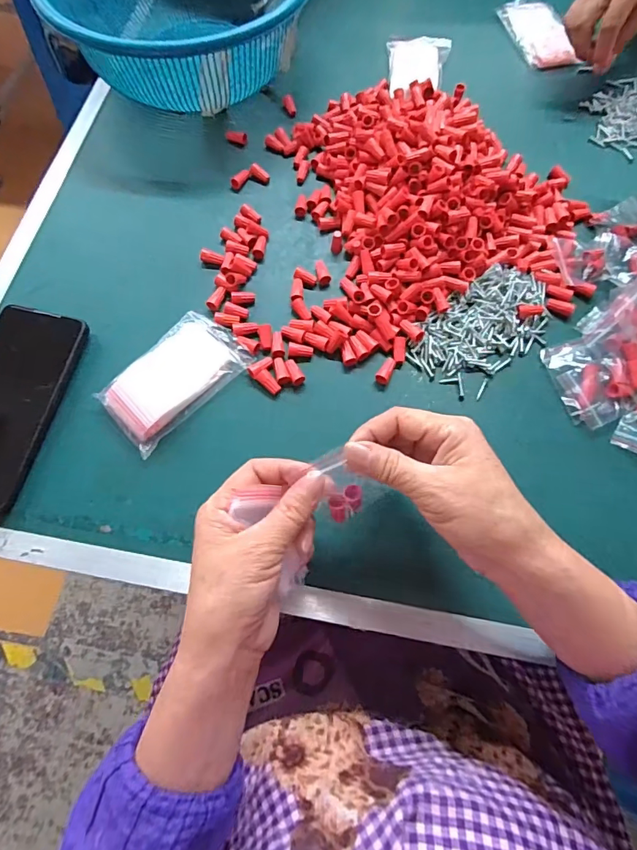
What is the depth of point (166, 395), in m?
0.374
